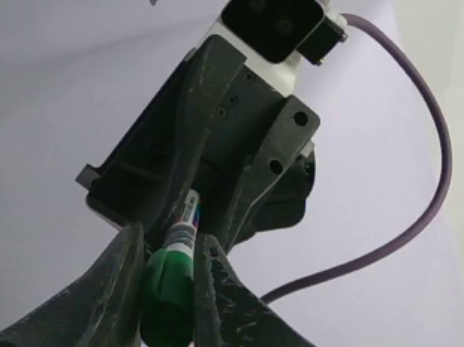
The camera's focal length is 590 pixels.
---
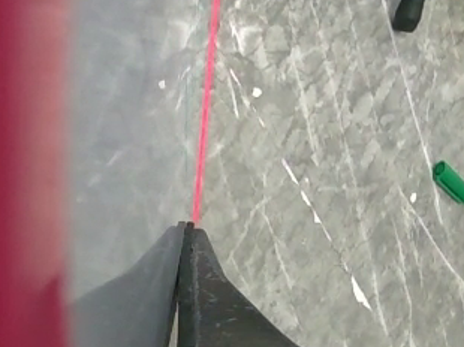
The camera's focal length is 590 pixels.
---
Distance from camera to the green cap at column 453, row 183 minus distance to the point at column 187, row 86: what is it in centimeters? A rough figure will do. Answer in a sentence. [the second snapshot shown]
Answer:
The distance from the camera to the green cap at column 453, row 183 exceeds that to the point at column 187, row 86 by 11 cm.
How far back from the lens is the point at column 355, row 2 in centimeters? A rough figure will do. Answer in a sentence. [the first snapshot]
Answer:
The photo places the point at column 355, row 2 at a depth of 97 cm.
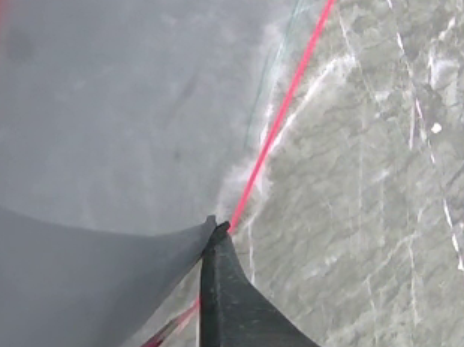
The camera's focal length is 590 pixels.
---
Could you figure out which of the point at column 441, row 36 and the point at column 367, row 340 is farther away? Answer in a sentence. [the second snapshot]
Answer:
Of the point at column 441, row 36 and the point at column 367, row 340, the camera is farther from the point at column 441, row 36.
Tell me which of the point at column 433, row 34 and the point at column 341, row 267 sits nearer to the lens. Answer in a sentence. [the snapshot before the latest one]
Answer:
For the point at column 433, row 34 versus the point at column 341, row 267, closer to the camera is the point at column 341, row 267.
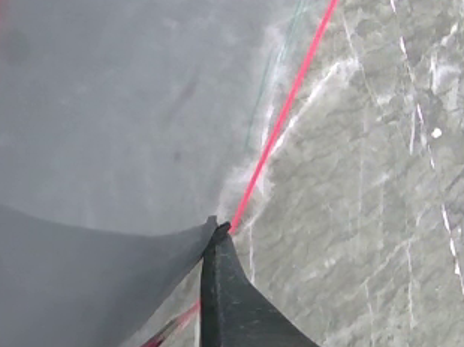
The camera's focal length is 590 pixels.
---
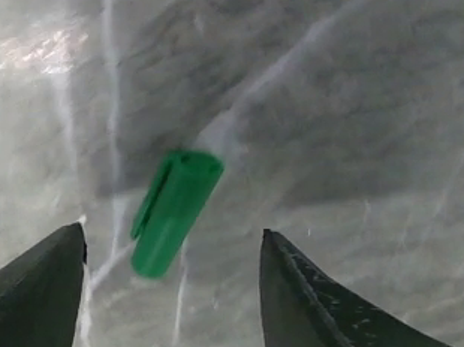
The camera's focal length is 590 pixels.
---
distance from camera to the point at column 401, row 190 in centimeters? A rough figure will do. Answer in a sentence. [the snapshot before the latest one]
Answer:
The depth of the point at column 401, row 190 is 35 cm.
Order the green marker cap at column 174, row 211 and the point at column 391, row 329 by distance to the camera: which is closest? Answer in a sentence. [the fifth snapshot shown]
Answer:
From the camera's viewpoint, the closer of the green marker cap at column 174, row 211 and the point at column 391, row 329 is the point at column 391, row 329.
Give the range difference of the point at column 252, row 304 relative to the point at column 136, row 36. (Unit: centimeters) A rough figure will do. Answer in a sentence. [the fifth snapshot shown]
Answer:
Taking the point at column 136, row 36 as the reference, the point at column 252, row 304 is farther away by 5 cm.
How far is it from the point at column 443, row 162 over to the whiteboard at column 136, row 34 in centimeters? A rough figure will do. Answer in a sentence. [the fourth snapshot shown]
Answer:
Measured point to point, the point at column 443, row 162 and the whiteboard at column 136, row 34 are 20 cm apart.
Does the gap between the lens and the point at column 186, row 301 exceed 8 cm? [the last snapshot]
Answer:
yep
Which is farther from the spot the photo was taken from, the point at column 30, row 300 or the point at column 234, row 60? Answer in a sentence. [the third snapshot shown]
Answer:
In terms of distance to the camera, between the point at column 30, row 300 and the point at column 234, row 60 the larger belongs to the point at column 234, row 60.
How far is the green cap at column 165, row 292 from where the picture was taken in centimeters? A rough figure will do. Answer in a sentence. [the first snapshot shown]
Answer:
Relative to the camera, the green cap at column 165, row 292 sits at a depth of 13 cm.
